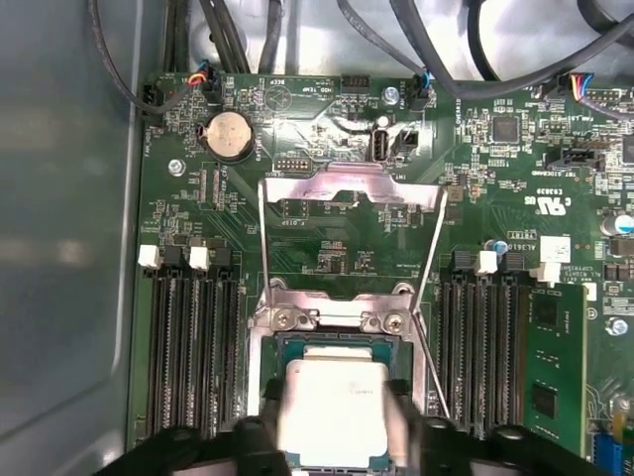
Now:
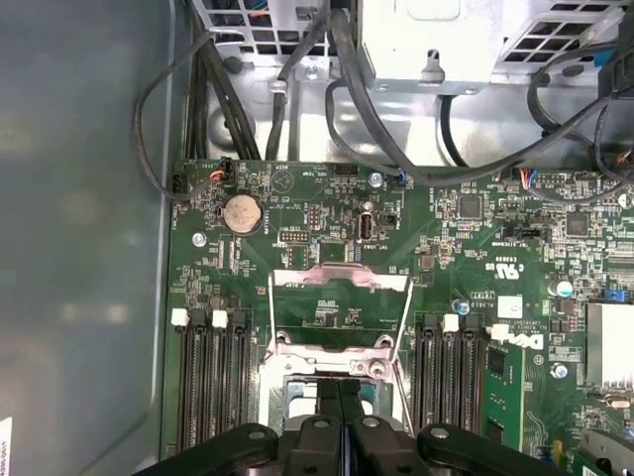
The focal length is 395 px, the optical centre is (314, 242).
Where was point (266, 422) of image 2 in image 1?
[256, 391]
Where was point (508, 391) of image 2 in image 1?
[563, 344]
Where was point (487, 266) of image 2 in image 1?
[527, 199]
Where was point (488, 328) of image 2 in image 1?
[533, 270]
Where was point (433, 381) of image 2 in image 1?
[463, 339]
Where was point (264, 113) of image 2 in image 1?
[257, 28]
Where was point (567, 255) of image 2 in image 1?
[623, 187]
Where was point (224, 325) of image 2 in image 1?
[205, 267]
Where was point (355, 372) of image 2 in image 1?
[367, 328]
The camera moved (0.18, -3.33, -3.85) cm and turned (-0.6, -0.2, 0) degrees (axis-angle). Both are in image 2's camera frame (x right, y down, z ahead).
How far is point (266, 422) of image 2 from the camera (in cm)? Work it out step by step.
In image 1: (256, 391)
Lens distortion: small
Corrected for the turn = (256, 391) rotated by (0.6, 0.2, 0) degrees = (258, 386)
Shift in y = 386 - 422 = -36 px
Pixels from centre = 386 - 242 = 144 px
Depth = (focal length · move down - pixels from centre · move ahead) / shift = (395 · (-3.33) - 144 · (-3.85)) / (-36) = (-1315.35 - (-554.4)) / (-36) = -760.95 / (-36) = 21.1 cm
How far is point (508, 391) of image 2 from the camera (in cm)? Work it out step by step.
In image 1: (563, 344)
Lens distortion: small
Corrected for the turn = (563, 344) rotated by (0.6, 0.2, 0) degrees = (564, 340)
Shift in x = 564 - 508 = 56 px
Pixels from centre = 564 - 314 = 250 px
Depth = (focal length · move right - pixels from centre · move ahead) / shift = (395 · 0.18 - 250 · (-3.85)) / 56 = (71.1 - (-962.5)) / 56 = 1033.6 / 56 = 18.5 cm
